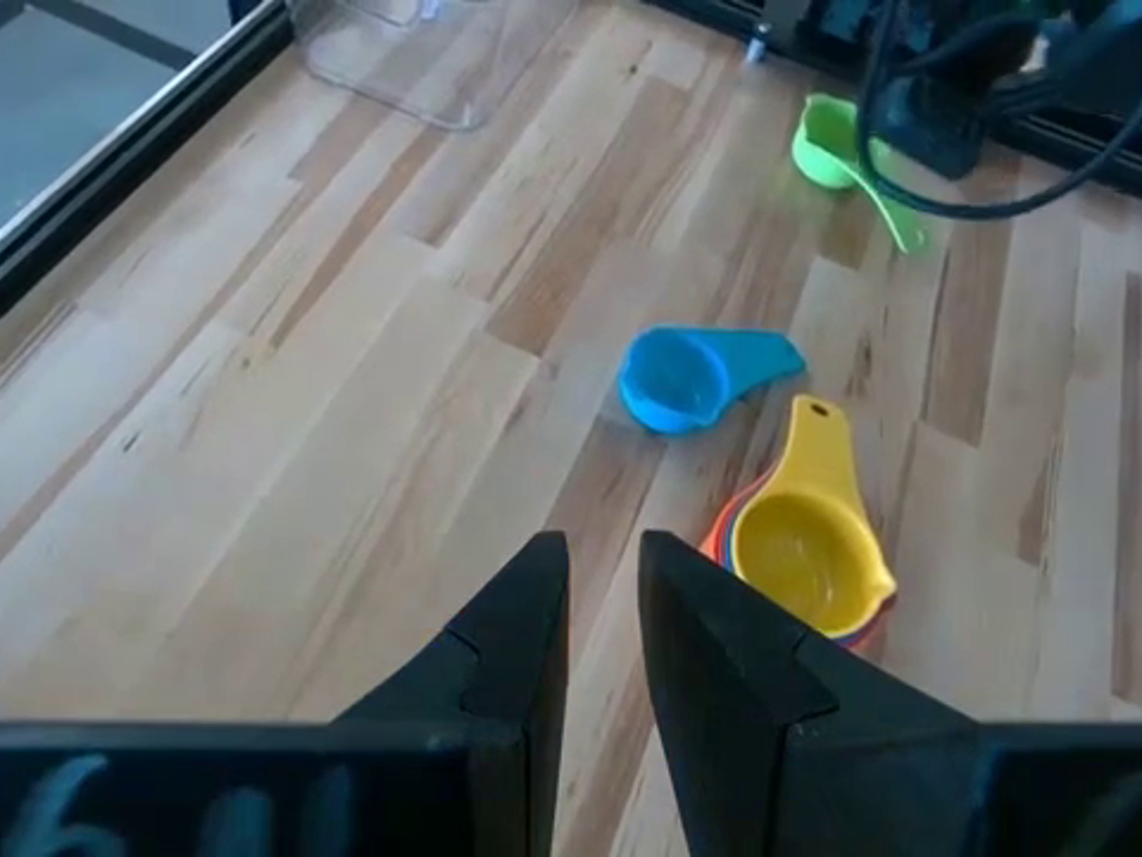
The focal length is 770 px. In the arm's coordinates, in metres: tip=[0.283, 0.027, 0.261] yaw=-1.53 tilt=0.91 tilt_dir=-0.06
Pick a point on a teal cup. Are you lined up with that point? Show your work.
Teal cup: pixel (679, 384)
Where the gripper would land, going straight down: (483, 802)
Error right in the picture ≈ 0.101 m
Error up in the picture ≈ 0.214 m
Picture right, in the arm's axes = (cos(yaw), sin(yaw)) = (cos(-1.53), sin(-1.53)) = (0.041, -0.999)
Picture up, in the arm's axes = (-sin(yaw), cos(yaw)) = (0.999, 0.041)
Move = error right · picture right + error up · picture up = 0.101 · (0.041, -0.999) + 0.214 · (0.999, 0.041) = (0.218, -0.092) m
Target = tip + move = (0.283, 0.027) + (0.218, -0.092) = (0.501, -0.065) m
Distance to move = √(0.218² + (-0.092)²) = 0.237 m
Lined up (within 0.02 m)? 0.237 ≥ 0.02, so no
